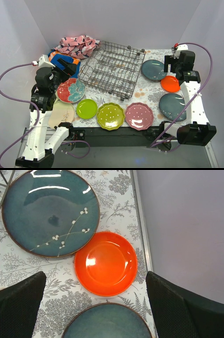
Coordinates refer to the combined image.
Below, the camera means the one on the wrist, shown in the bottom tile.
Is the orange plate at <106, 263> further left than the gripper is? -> no
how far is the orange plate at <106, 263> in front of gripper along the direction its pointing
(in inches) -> 6.6
